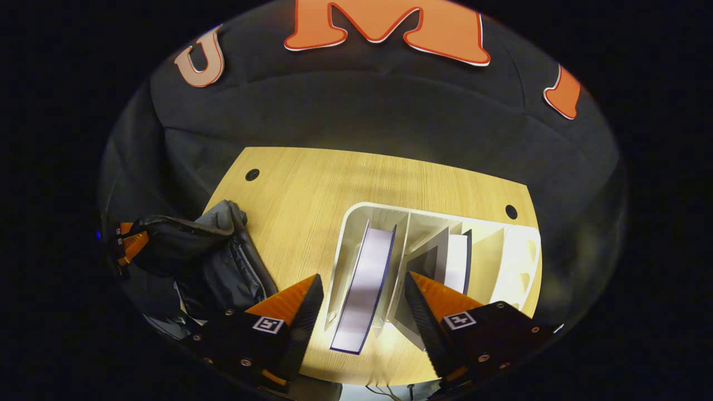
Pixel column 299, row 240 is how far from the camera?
About 42.7cm.
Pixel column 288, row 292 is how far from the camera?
About 10.9cm.
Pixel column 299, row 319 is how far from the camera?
About 7.9cm.
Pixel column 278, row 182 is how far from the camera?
About 52.5cm.
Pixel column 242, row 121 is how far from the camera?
About 44.0cm.
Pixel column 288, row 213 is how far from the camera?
About 46.9cm.
